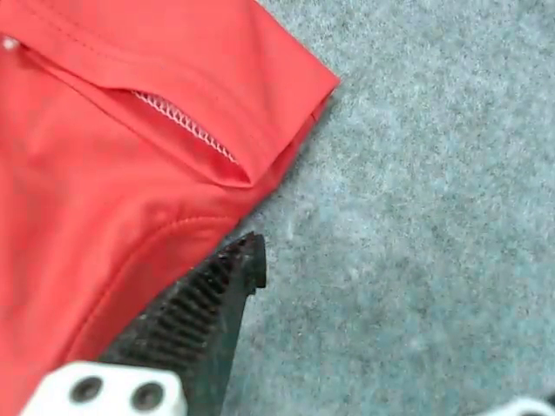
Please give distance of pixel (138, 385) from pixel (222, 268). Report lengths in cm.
4.5 centimeters

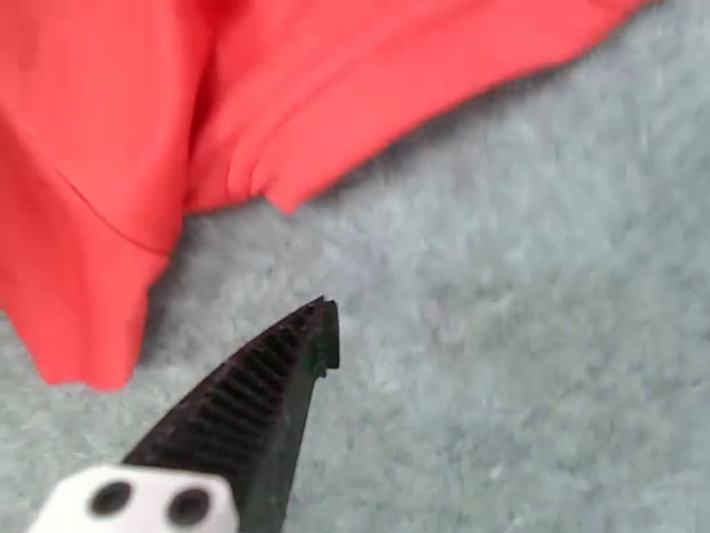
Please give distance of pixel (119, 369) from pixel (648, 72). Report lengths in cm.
21.2 centimeters

